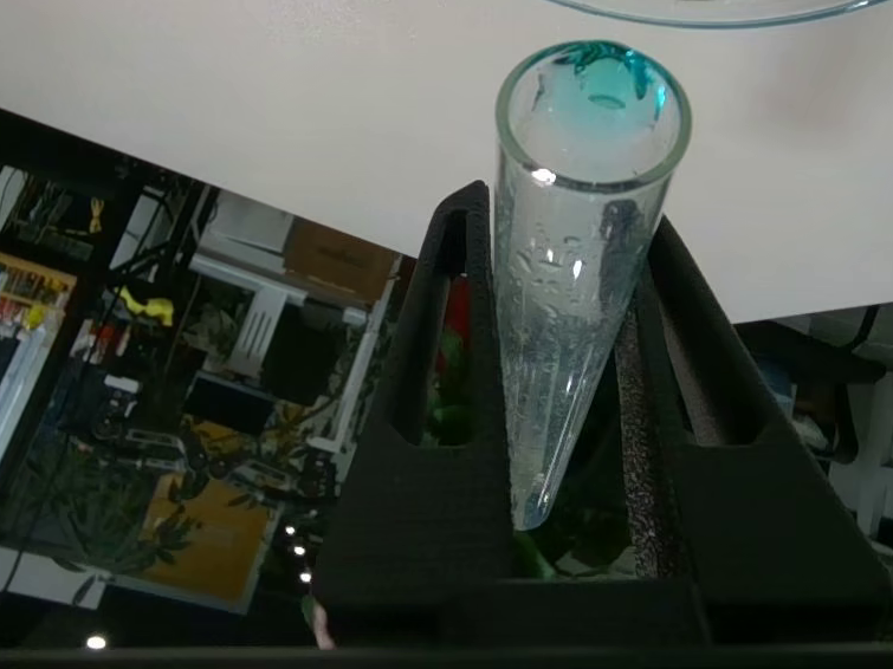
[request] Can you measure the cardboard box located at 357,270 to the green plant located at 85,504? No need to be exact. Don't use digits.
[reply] one hundred ninety-four centimetres
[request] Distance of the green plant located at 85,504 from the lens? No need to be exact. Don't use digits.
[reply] three hundred thirty-seven centimetres
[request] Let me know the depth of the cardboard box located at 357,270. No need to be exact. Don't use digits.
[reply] two hundred fifty-one centimetres
